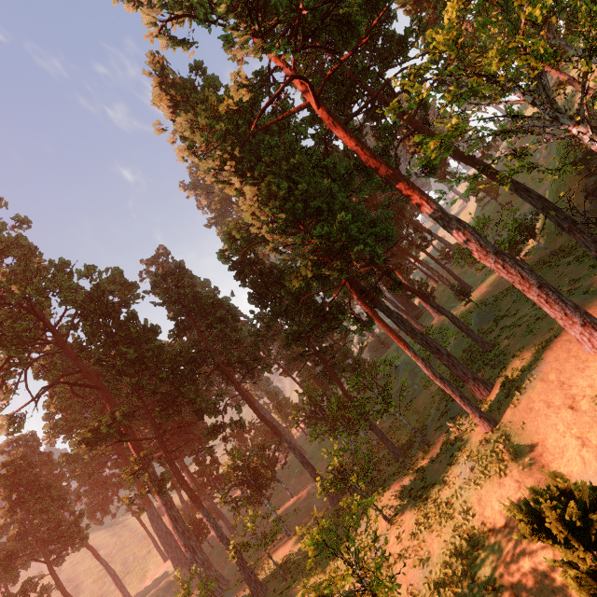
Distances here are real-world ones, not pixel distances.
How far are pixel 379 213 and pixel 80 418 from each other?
47.3 meters

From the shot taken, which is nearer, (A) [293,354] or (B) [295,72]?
(B) [295,72]

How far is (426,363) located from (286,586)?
19.0m

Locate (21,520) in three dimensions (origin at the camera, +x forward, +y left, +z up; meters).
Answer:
(34.66, 32.11, -25.72)

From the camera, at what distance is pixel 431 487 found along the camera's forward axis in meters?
17.5

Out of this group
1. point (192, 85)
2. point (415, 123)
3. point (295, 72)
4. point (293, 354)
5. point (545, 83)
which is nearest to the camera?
point (545, 83)

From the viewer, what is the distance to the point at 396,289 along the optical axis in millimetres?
24453

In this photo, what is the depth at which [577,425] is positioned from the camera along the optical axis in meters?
12.1

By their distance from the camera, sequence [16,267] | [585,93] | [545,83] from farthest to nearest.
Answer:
[16,267] → [545,83] → [585,93]

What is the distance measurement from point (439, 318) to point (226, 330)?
2784 centimetres

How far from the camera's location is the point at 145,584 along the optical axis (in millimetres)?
46219

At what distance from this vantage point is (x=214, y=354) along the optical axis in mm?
32062

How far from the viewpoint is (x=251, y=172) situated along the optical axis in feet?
72.8

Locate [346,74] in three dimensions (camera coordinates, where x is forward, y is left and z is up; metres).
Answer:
(26.00, -4.18, 19.54)

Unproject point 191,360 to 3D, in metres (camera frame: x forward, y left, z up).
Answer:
(28.12, 10.06, -5.84)

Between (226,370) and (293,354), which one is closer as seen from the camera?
(226,370)

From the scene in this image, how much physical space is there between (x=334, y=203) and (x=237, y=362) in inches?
856

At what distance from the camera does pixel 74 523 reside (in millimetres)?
34906

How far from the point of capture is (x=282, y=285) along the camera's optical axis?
29.0m

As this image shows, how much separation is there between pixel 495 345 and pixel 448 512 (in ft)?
42.7

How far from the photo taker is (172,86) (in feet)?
83.6

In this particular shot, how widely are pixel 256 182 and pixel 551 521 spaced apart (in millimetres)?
20590
